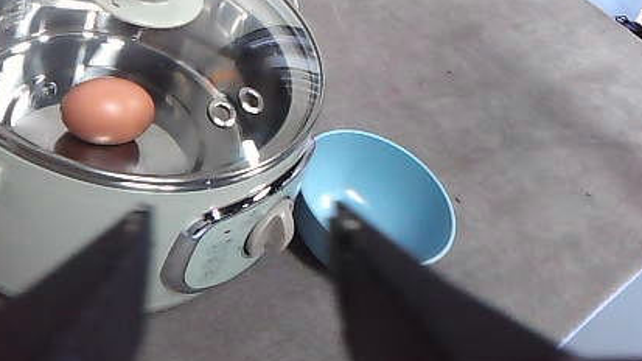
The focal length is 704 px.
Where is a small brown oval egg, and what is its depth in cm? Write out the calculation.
Location: (108, 108)
Opposite edges: (60, 110), (154, 110)
Apparent size = 154 - 60 = 94 px
Real size: about 6.2 cm
Depth = focal length * real size / apparent size = 704 * 6.2 / 94 = 46.4 cm
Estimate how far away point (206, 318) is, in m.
0.45
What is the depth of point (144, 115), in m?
0.48
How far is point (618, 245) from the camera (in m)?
0.61
